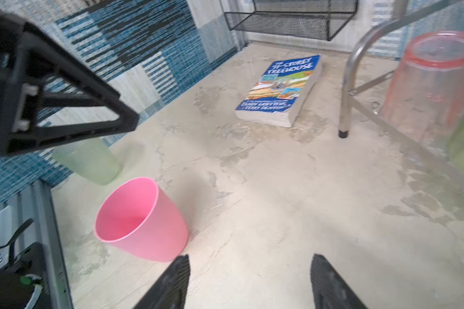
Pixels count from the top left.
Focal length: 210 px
### How much more forward travel do the fingers need to be level with the yellow-green cup located at x=87, y=161?
A: 544 millimetres
B: 282 millimetres
C: 76 millimetres
D: 146 millimetres
B

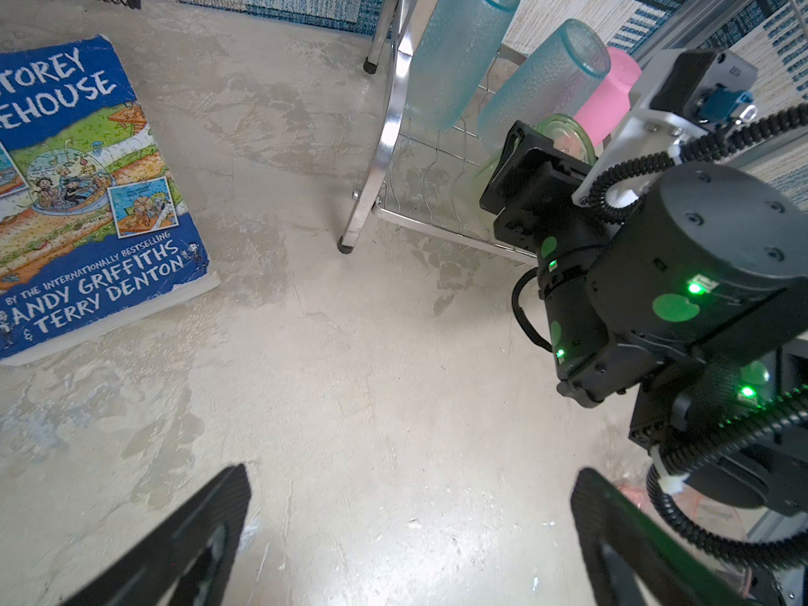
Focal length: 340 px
### How much more forward travel do the fingers need to be level with the blue paperback located at x=69, y=200?
A: 294 millimetres
B: 178 millimetres
C: 66 millimetres
D: 108 millimetres
B

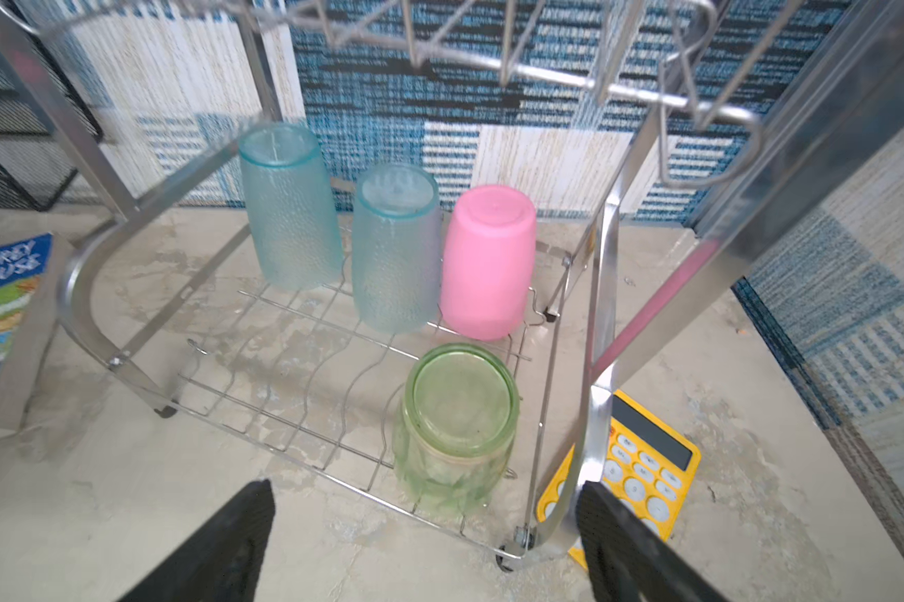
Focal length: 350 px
### How much more forward travel do the fingers need to be level with the yellow-green cup located at x=455, y=431?
A: 143 millimetres
B: 68 millimetres
B

